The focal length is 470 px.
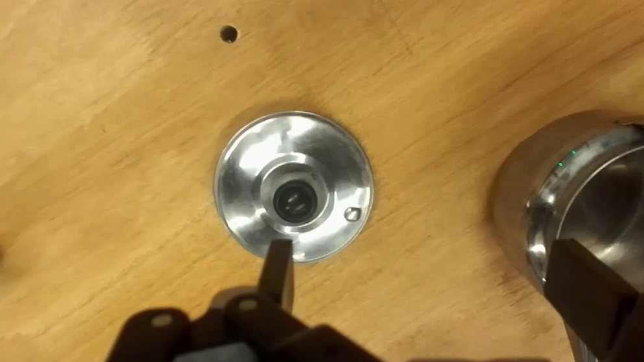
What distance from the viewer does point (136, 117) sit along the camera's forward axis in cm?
28.1

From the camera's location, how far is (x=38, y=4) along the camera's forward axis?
265mm

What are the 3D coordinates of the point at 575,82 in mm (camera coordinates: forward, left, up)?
(280, -151, 59)

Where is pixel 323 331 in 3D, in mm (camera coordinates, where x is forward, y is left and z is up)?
(94, 0, -30)

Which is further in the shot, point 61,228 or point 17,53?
point 61,228

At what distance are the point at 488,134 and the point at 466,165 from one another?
0.074 feet

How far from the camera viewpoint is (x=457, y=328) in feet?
1.057

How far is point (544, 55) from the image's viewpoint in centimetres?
27.6

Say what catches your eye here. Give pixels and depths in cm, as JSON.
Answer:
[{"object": "lid", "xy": [294, 185], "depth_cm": 26.6}, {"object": "pot", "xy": [521, 195], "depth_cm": 25.4}]

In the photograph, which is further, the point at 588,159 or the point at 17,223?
the point at 17,223

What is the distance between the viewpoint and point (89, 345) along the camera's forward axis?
319 millimetres

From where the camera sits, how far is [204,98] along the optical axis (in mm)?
279

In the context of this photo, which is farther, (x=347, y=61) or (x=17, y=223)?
(x=17, y=223)

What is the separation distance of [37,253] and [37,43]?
0.126m

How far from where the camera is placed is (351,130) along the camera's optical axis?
28.5cm

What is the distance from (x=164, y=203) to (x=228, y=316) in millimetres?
201

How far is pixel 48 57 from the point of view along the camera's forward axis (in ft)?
0.892

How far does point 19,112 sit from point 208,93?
10.8 cm
